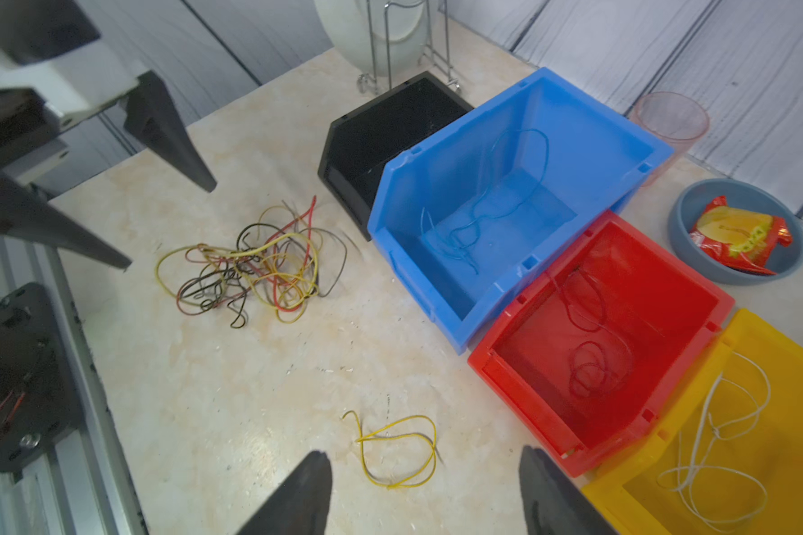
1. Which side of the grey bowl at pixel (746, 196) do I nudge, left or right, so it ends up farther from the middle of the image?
Left
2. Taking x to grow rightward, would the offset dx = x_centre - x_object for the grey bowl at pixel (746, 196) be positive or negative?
Negative
